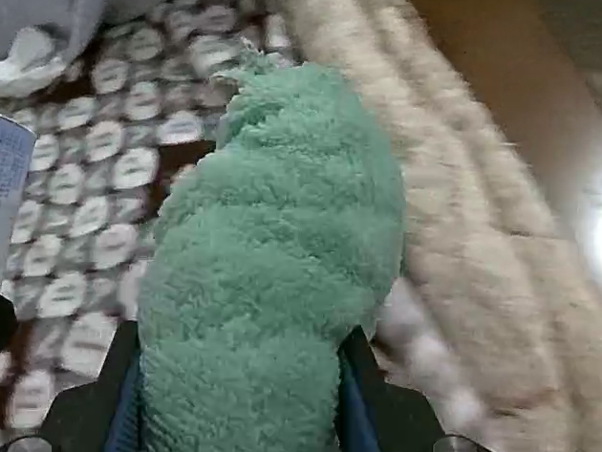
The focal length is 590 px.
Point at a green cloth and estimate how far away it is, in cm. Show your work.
Pixel: (279, 244)
Endpoints: (138, 320), (337, 383)
Apparent span = sqrt((337 - 138)^2 + (383 - 320)^2) = 209 px
Real span ≈ 3.9 cm
Distance from the camera = focal length * real span / apparent span = 590 * 3.9 / 209 = 11.0 cm
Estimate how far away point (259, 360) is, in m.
0.098
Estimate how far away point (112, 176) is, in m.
0.319
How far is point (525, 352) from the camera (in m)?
0.151
